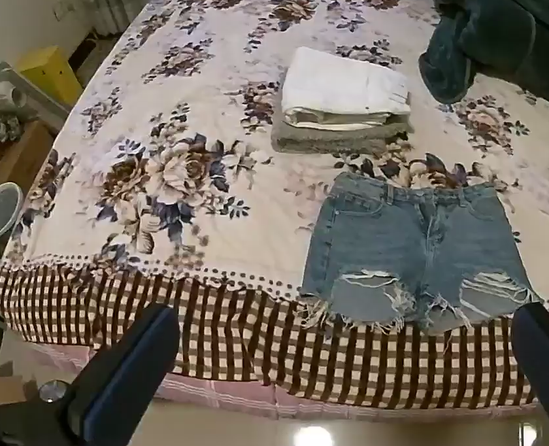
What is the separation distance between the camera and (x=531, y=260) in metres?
0.736

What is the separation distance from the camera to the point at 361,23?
3.992 feet

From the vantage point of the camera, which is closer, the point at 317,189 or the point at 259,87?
the point at 317,189

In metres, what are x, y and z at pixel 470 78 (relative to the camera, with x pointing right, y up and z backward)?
(0.560, 0.417, -1.008)

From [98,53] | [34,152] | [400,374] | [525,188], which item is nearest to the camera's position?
[400,374]

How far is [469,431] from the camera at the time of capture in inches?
38.99

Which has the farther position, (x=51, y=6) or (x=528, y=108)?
(x=51, y=6)

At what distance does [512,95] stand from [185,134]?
94.8 centimetres

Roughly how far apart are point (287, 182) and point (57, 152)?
77.1cm

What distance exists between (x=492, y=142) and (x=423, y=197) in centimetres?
27.4

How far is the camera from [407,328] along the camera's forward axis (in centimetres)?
71.3

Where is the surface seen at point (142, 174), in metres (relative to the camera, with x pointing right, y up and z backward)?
(-0.348, 0.118, -1.002)

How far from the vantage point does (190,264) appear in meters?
0.846

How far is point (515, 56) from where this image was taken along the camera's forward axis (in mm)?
891

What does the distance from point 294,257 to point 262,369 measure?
0.789 feet

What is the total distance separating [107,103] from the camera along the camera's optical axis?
1197 mm

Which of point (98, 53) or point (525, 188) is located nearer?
point (525, 188)

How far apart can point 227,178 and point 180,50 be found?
62.9 cm

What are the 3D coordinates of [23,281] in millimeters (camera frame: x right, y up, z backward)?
(-660, -163, -892)

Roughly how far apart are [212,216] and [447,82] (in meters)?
0.736

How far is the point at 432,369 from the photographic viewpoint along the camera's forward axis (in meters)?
0.667

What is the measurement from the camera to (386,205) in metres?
0.861

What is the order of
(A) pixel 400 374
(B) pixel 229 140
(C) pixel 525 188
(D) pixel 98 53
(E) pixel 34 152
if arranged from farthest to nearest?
(D) pixel 98 53
(E) pixel 34 152
(B) pixel 229 140
(C) pixel 525 188
(A) pixel 400 374
